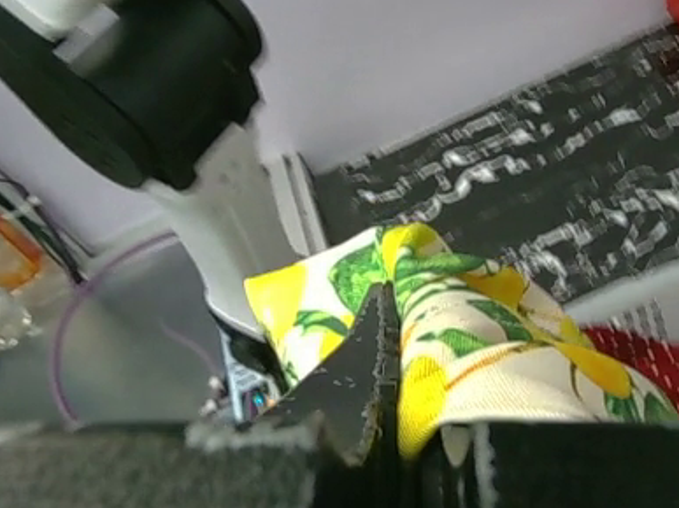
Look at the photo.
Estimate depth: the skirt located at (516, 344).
10.4 centimeters

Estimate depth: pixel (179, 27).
30.6 centimeters

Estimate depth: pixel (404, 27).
75.2 centimeters

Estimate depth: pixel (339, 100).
80.6 centimeters

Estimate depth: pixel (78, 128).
30.8 centimeters

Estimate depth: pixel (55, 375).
77.7 centimeters

